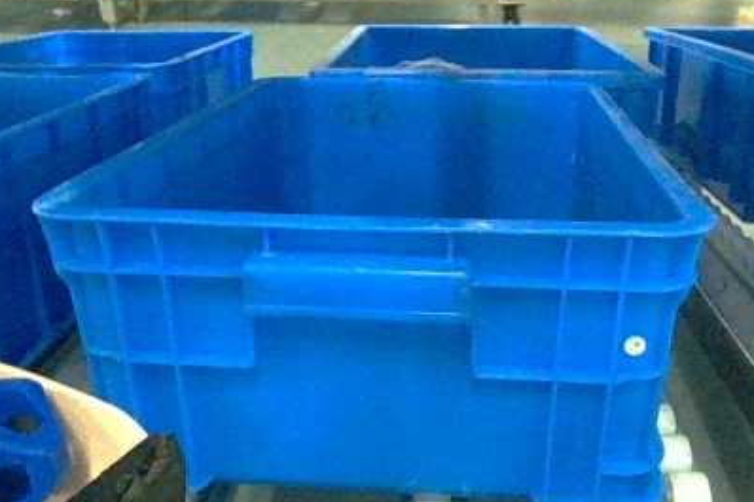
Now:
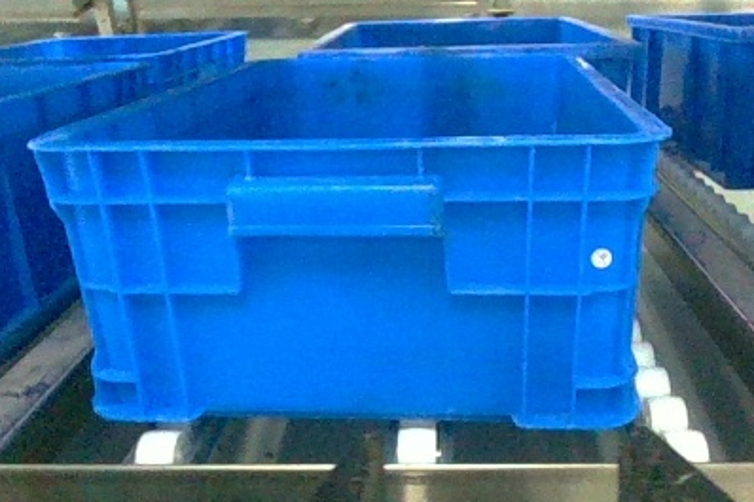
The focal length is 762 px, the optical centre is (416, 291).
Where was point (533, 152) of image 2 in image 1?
[570, 241]
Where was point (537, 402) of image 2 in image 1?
[559, 486]
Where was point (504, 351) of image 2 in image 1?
[528, 434]
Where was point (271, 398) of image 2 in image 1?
[282, 470]
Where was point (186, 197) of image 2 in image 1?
[200, 270]
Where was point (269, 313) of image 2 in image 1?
[284, 387]
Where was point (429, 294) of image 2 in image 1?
[452, 375]
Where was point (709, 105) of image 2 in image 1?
[729, 132]
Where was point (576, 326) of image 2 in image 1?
[605, 414]
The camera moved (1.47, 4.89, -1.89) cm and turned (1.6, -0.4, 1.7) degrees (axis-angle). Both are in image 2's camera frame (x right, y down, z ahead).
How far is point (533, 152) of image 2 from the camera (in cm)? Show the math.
Match in image 1: (570, 241)
Lens distortion: small
Without the rotation = (570, 241) rotated by (-1.6, 0.4, -1.7) degrees = (574, 258)
Shift in y = 258 - 152 = 106 px
Pixels from centre = 258 - 291 = -33 px
Depth = (focal length · move down - pixels from centre · move ahead) / shift = (762 · 4.89 - (-33) · (-1.89)) / 106 = (3726.18 - 62.37) / 106 = 3663.81 / 106 = 34.6 cm
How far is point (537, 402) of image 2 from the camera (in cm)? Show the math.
Match in image 1: (559, 486)
Lens distortion: small
Without the rotation = (559, 486) rotated by (-1.6, 0.4, -1.7) degrees = (572, 505)
Shift in y = 505 - 402 = 103 px
Pixels from centre = 505 - 291 = 214 px
Depth = (focal length · move down - pixels from centre · move ahead) / shift = (762 · 4.89 - 214 · (-1.89)) / 103 = (3726.18 - (-404.46)) / 103 = 4130.64 / 103 = 40.1 cm
